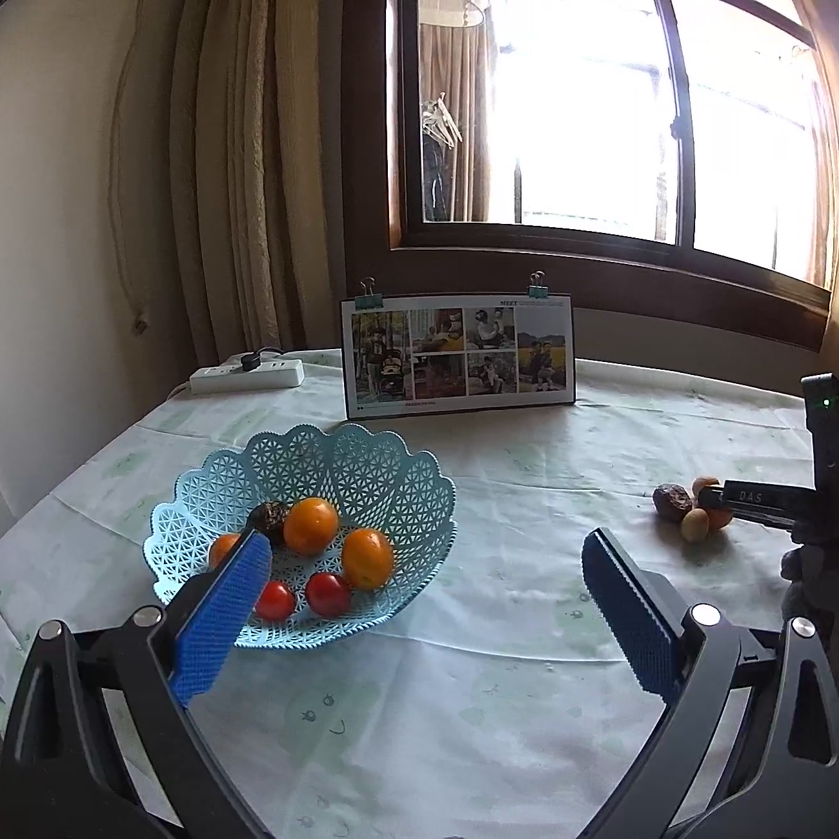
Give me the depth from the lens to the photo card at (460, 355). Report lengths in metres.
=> 0.476 m.
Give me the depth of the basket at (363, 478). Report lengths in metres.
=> 0.329 m.
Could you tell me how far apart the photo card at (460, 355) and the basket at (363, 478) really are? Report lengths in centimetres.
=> 21.6 cm.
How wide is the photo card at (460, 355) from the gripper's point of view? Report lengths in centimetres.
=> 14.0 cm.
